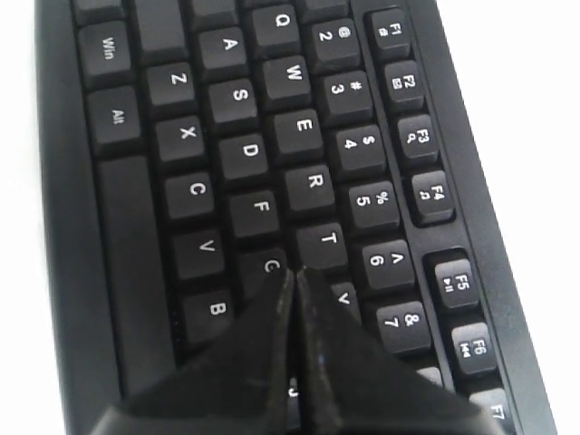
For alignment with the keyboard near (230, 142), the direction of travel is left.
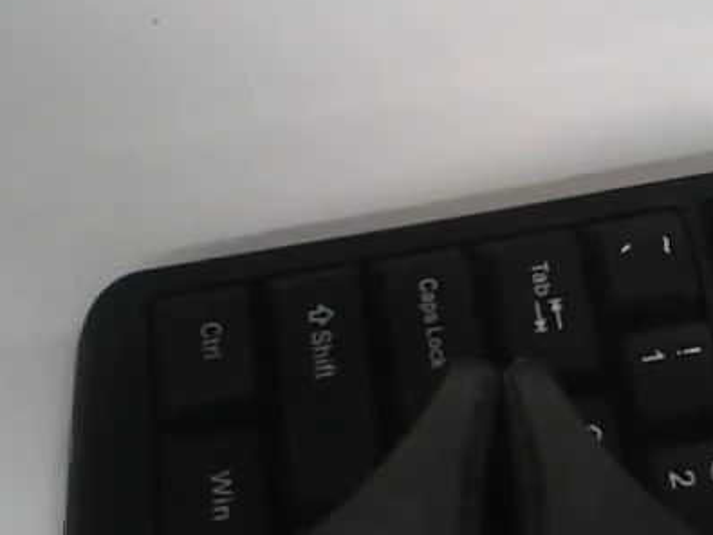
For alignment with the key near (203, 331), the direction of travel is left.
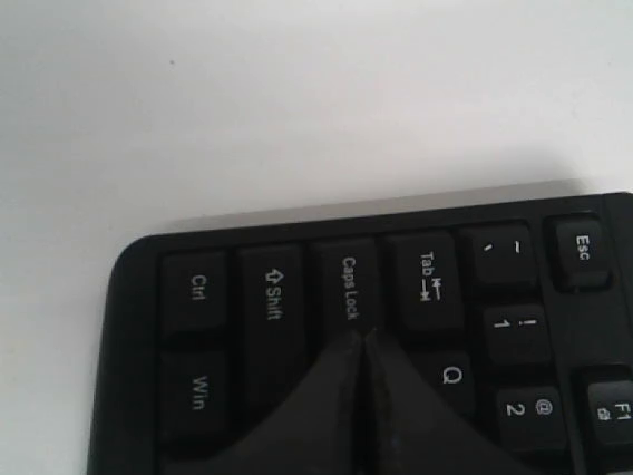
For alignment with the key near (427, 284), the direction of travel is right.
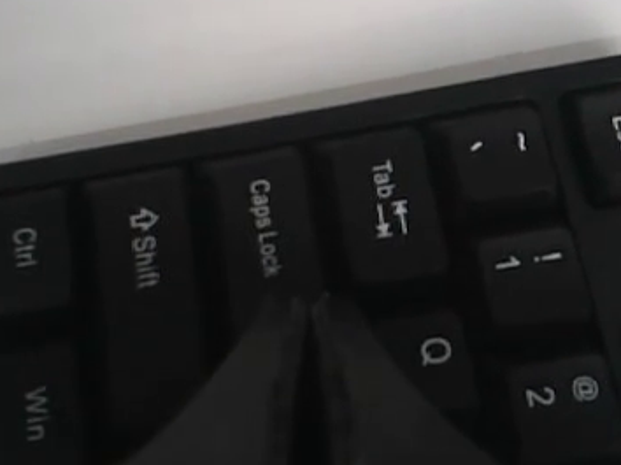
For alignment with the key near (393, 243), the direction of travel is right.
